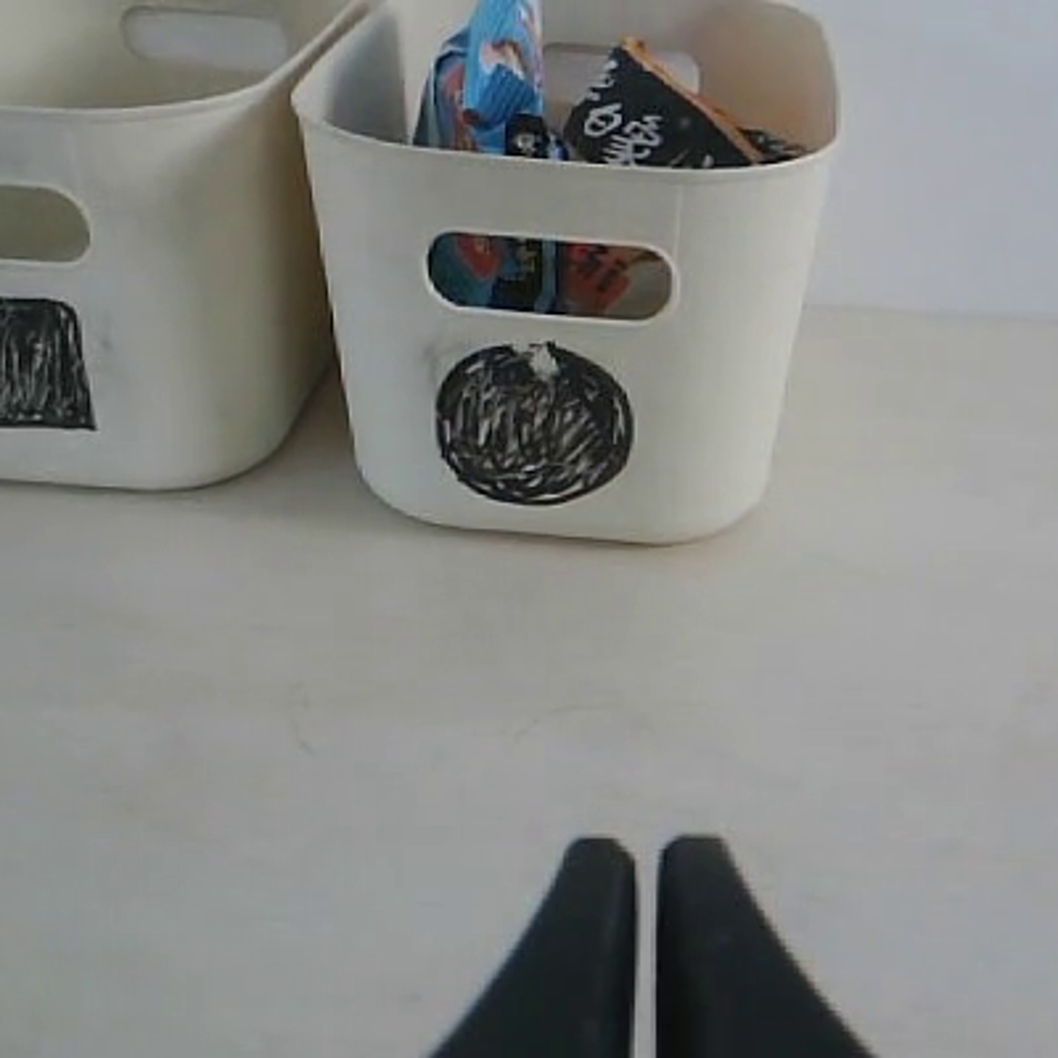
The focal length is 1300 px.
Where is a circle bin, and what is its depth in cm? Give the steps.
Location: (681, 390)
Edges: (329, 271), (808, 271)
Size in the image = 808 - 329 = 479 px
True size ≈ 15.7 cm
Depth = focal length × true size / size in the image = 1300 × 15.7 / 479 = 42.6 cm
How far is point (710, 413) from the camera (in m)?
0.440
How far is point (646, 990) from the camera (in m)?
0.100
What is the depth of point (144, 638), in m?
0.419
